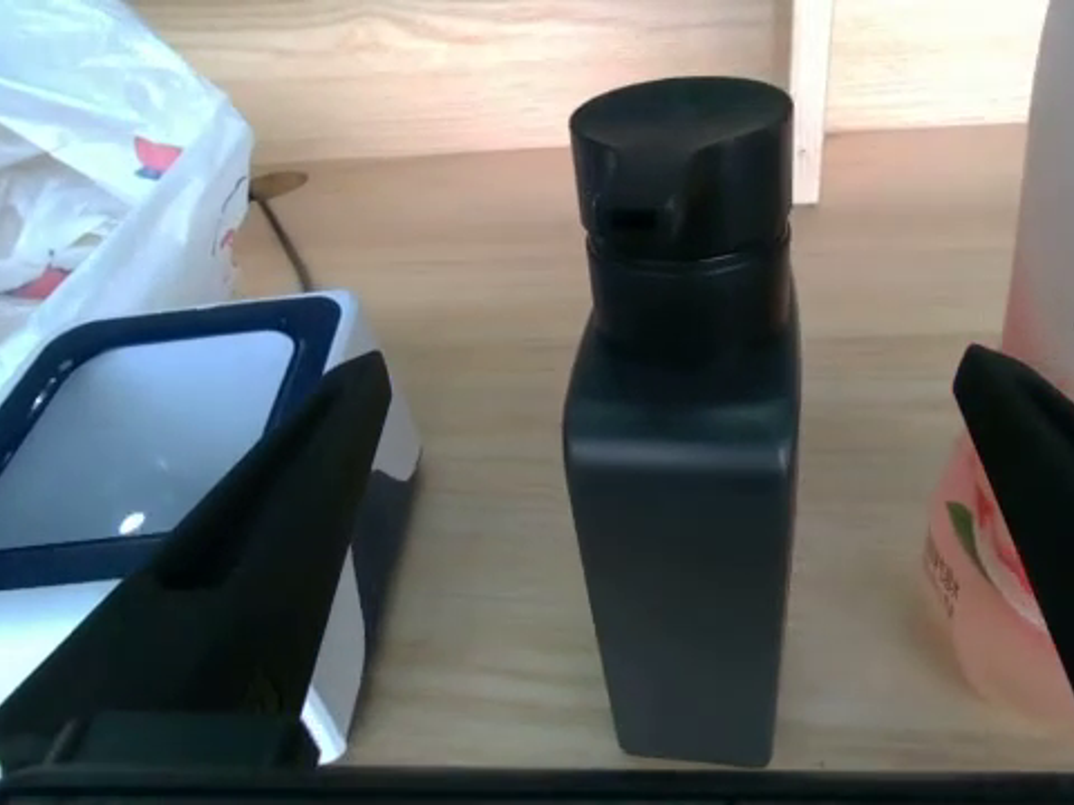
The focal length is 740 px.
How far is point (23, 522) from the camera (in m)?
0.168
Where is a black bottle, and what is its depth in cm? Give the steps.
Pixel: (683, 394)
Endpoints: (564, 418), (797, 423)
Span in pixels = √((797 - 564)² + (423 - 418)²) = 233 px
True span ≈ 3.3 cm
Depth = focal length × true span / span in pixels = 740 × 3.3 / 233 = 10.5 cm
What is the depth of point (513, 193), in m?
0.439
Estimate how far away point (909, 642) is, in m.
0.192
